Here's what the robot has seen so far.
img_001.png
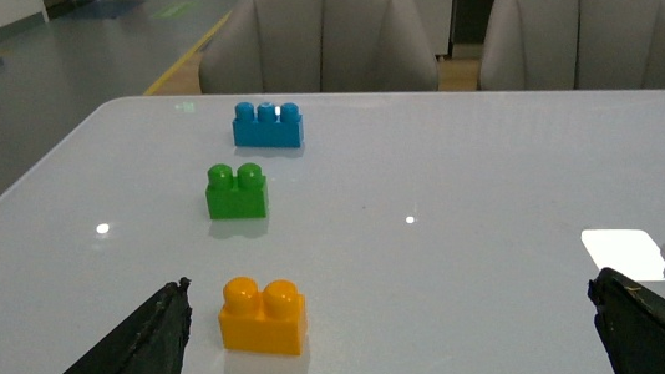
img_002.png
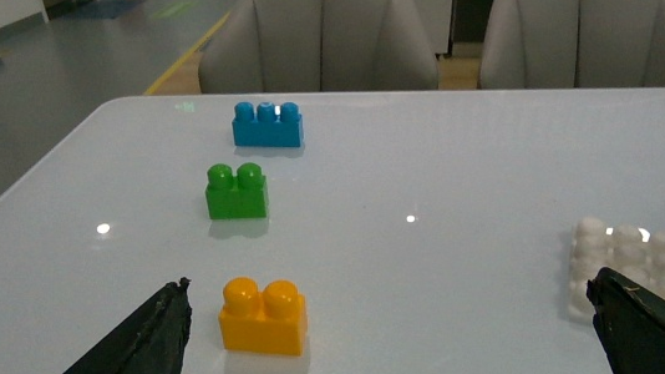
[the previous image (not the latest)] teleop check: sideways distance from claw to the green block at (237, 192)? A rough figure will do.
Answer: Left: 111 mm.
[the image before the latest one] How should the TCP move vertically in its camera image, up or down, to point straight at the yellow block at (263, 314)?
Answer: Down.
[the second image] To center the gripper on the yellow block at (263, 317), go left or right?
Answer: Left.
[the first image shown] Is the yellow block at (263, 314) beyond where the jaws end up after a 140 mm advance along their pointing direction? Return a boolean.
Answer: True
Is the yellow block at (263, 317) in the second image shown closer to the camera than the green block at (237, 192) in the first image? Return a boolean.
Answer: True
